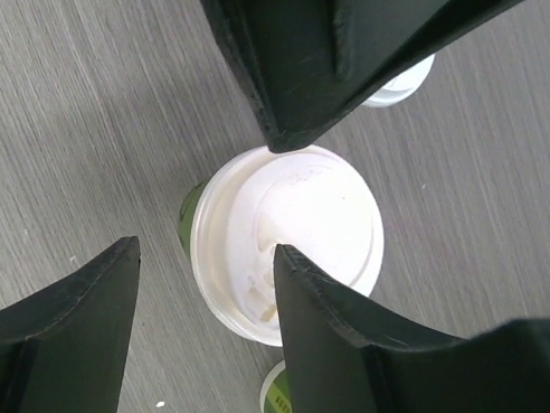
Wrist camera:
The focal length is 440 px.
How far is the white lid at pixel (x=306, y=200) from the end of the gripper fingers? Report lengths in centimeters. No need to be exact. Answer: 6
